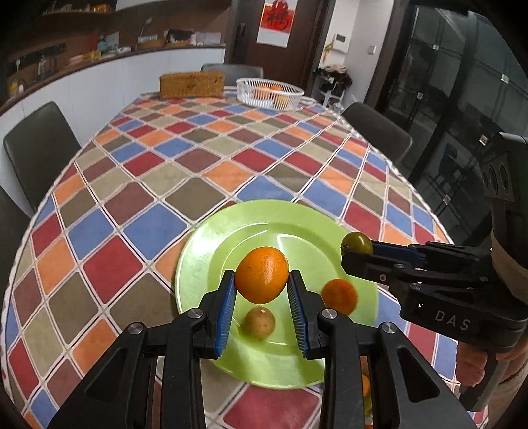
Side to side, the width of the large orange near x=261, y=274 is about 0.028 m.
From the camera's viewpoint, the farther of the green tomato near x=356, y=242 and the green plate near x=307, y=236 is the green plate.
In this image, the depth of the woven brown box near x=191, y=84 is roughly 0.596 m.
